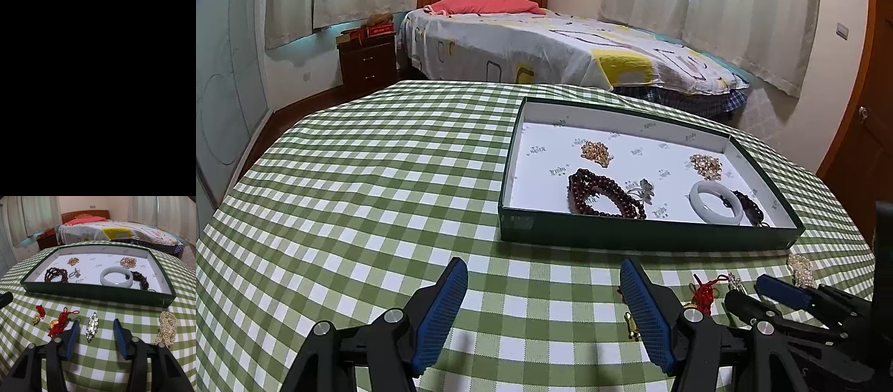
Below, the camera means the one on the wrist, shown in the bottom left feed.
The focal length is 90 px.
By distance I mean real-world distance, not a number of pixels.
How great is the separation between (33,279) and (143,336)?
0.284 m

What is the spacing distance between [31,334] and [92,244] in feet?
0.992

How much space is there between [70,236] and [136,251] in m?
1.042

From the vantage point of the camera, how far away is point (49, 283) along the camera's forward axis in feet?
0.482

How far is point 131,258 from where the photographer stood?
0.231m

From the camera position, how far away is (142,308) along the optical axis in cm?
14.1

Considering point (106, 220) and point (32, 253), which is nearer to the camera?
point (106, 220)

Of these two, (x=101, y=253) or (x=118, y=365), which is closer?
(x=118, y=365)

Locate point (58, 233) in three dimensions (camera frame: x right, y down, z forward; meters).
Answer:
(-0.967, -1.547, 1.802)

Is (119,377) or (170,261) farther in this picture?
(170,261)

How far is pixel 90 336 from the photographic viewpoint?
0.369 feet

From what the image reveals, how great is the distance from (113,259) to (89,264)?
72 millimetres

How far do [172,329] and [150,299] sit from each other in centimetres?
6.0

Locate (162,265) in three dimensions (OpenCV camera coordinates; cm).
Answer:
(22.2, -10.2, 24.8)

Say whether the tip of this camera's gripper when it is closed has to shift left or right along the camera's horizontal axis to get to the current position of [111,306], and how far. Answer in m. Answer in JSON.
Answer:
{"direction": "right", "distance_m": 0.024}

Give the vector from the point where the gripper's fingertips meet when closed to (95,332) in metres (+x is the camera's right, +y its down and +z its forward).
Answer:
(-0.002, 0.008, -0.009)

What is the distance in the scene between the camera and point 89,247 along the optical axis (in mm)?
288

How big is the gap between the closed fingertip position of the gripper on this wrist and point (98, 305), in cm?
3.4

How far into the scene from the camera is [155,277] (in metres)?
0.194

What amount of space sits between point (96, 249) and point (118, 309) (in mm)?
232

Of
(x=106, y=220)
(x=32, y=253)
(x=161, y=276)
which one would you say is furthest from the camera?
(x=32, y=253)

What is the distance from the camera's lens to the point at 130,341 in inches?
2.87

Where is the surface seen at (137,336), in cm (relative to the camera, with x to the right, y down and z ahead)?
(5.6, 5.8, 10.9)

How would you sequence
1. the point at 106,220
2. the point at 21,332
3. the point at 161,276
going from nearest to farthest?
the point at 21,332 < the point at 161,276 < the point at 106,220

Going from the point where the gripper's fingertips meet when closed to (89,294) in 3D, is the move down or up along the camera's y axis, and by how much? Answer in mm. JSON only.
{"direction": "up", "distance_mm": 44}

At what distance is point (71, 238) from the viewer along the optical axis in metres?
0.982

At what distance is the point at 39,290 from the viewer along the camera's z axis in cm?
17.4
